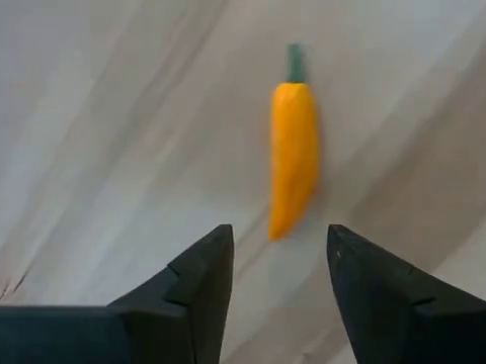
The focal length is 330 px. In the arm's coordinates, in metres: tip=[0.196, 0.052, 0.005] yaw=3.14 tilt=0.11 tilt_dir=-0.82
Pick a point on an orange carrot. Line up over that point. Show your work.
Orange carrot: at (294, 152)
Spot straight below the gripper: (284, 231)
Error right in the image: about 0.003 m
Error up in the image: about 0.029 m
Image right, in the arm's axes = (cos(yaw), sin(yaw)) = (cos(3.14), sin(3.14)) = (-1.000, 0.002)
Image up, in the arm's axes = (-sin(yaw), cos(yaw)) = (-0.002, -1.000)
Move = error right * image right + error up * image up = 0.003 * (-1.000, 0.002) + 0.029 * (-0.002, -1.000) = (-0.003, -0.029) m
Goal = tip + move = (0.196, 0.052) + (-0.003, -0.029) = (0.193, 0.023) m
Distance to move = sqrt((-0.003)^2 + (-0.029)^2) = 0.029 m
Already lined up (within 0.02 m)? 0.029 >= 0.02, so no
